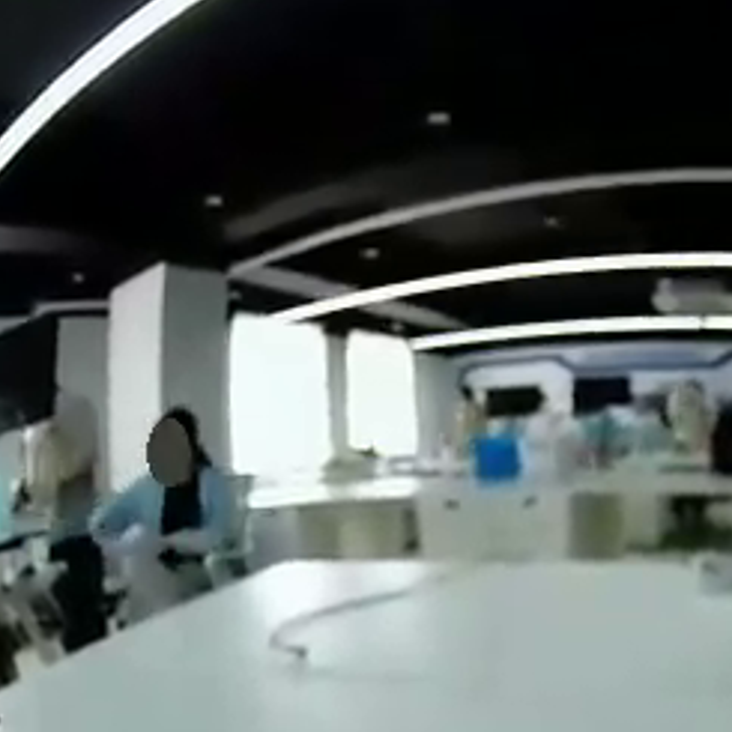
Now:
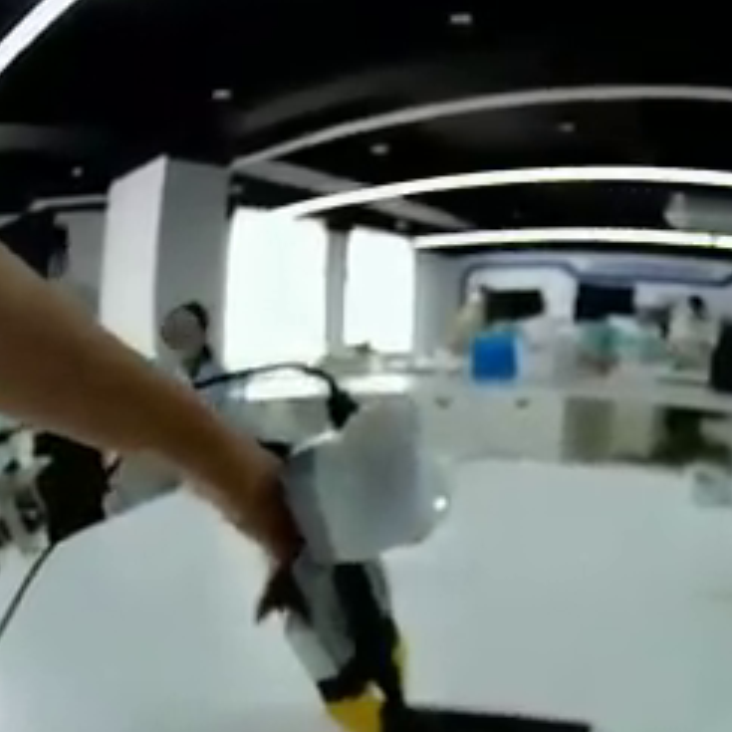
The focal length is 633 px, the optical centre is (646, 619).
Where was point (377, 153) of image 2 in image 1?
[369, 257]
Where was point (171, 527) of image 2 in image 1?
[190, 637]
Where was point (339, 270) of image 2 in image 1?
[339, 374]
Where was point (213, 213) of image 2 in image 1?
[214, 319]
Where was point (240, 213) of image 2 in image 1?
[239, 319]
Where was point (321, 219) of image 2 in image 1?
[318, 324]
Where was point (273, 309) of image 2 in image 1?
[277, 415]
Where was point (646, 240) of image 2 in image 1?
[638, 327]
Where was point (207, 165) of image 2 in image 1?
[205, 271]
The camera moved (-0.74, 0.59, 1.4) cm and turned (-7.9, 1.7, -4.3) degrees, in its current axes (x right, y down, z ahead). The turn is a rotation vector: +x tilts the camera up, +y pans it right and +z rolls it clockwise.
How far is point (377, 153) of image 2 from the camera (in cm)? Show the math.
Same point in image 1: (369, 257)
Lens distortion: too large to triangulate
Estimated depth: about 340.8 cm
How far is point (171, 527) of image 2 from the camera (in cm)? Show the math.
Same point in image 1: (190, 637)
Lens distortion: too large to triangulate
Estimated depth: about 74.5 cm
